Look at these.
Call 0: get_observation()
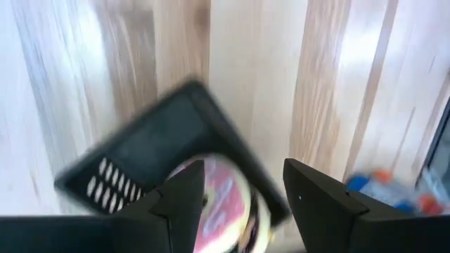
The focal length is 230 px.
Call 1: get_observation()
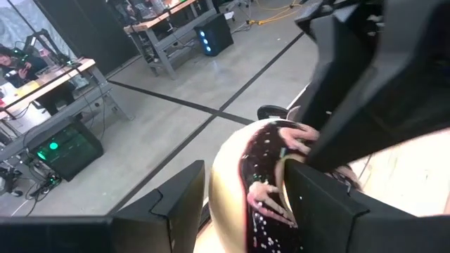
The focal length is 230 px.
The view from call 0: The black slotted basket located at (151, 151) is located 11.9 cm from the end effector's fingertips.
